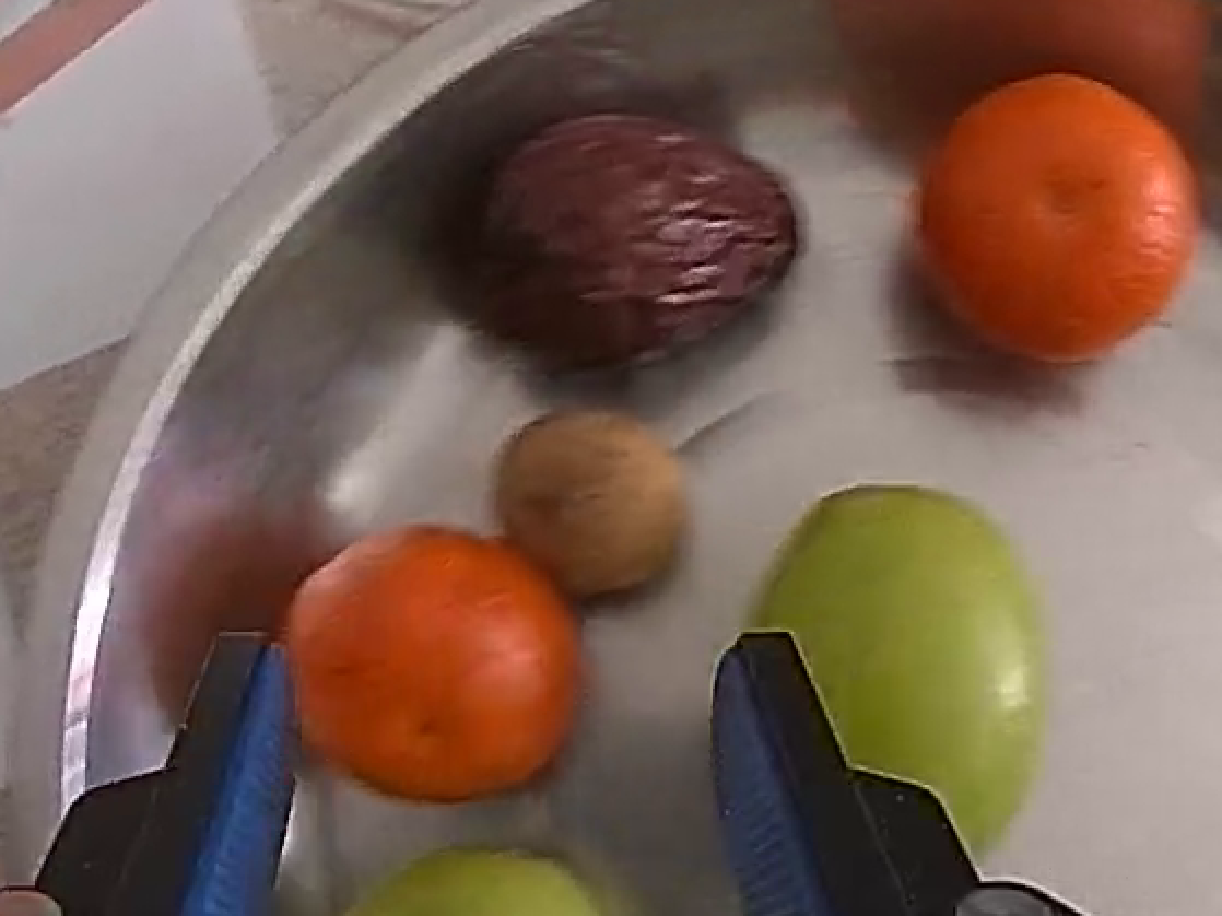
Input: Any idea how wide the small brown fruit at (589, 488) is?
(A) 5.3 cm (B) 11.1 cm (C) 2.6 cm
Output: (C) 2.6 cm
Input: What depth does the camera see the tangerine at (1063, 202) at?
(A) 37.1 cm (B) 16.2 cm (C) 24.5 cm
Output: (B) 16.2 cm
